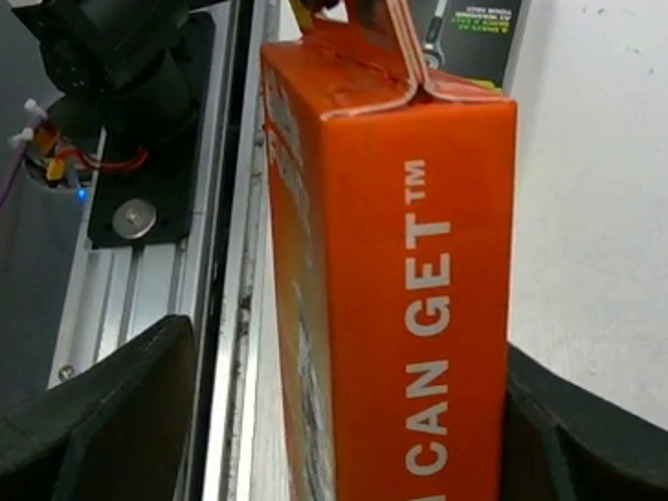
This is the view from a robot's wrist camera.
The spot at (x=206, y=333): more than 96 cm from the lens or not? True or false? false
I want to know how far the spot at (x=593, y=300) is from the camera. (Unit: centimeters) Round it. 40 cm
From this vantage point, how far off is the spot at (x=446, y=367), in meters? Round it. 0.10 m
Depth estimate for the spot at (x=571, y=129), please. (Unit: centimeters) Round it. 46 cm
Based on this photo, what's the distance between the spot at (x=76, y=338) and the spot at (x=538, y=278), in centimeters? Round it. 28 cm
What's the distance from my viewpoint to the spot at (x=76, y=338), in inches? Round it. 17 in
